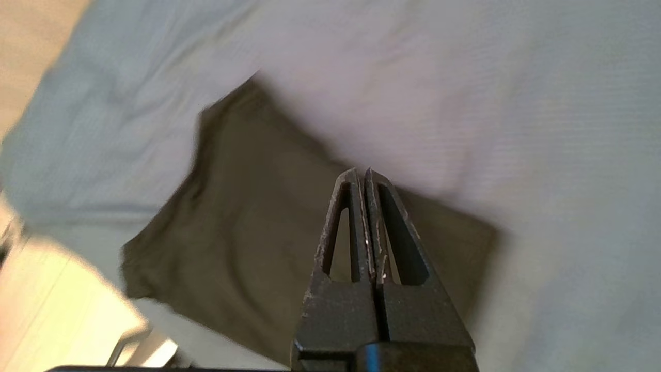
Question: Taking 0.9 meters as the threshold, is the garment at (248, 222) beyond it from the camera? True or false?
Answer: False.

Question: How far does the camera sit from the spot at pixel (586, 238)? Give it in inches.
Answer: 13.2 inches.

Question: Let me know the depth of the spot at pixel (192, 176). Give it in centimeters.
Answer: 39.9 centimeters.

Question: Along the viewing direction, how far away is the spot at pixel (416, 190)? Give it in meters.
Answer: 0.371 meters.

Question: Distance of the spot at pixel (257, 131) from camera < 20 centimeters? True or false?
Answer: False.

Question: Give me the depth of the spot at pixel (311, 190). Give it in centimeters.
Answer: 37.8 centimeters.

